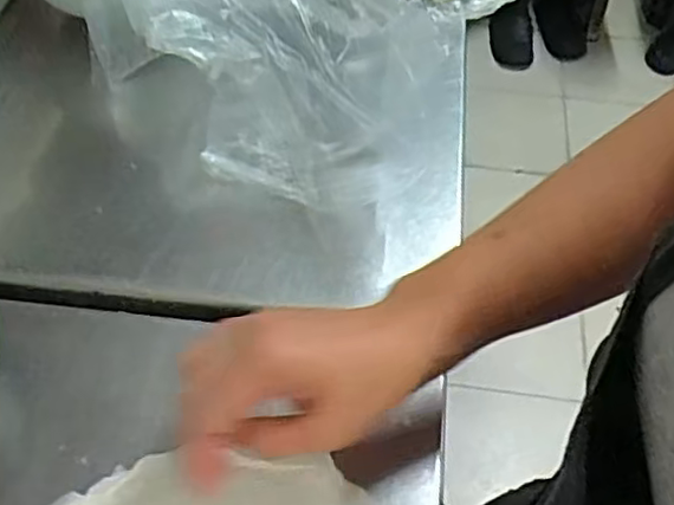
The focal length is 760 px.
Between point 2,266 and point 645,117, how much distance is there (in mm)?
419

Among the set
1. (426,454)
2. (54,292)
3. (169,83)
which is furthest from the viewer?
(169,83)

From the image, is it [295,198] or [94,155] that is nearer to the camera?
[295,198]

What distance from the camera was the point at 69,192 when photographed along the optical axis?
0.653 metres

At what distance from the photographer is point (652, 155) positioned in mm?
385

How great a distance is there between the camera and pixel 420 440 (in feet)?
1.465

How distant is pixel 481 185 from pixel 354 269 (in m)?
1.324

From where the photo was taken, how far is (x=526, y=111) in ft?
6.467

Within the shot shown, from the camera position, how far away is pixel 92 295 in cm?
50.7

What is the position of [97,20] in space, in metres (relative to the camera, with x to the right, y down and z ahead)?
(-0.200, -0.194, 0.631)

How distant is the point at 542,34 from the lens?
2076 mm

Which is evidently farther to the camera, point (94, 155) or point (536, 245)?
point (94, 155)

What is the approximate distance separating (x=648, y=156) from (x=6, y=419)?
0.384 metres

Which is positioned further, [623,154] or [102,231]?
[102,231]

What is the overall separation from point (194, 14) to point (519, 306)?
328 mm

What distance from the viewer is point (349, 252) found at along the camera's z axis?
1.774ft

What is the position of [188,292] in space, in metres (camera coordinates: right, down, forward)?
(-0.098, 0.026, 0.504)

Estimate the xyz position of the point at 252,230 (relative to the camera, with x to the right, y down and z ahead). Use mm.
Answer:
(-61, -16, 547)

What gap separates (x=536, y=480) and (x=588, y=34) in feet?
5.398

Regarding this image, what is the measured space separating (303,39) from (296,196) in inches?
4.74

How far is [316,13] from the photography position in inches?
22.10

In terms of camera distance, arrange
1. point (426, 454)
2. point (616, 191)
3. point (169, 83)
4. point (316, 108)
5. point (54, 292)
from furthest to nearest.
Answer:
point (169, 83), point (316, 108), point (54, 292), point (426, 454), point (616, 191)

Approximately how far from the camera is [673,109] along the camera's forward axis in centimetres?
39.4
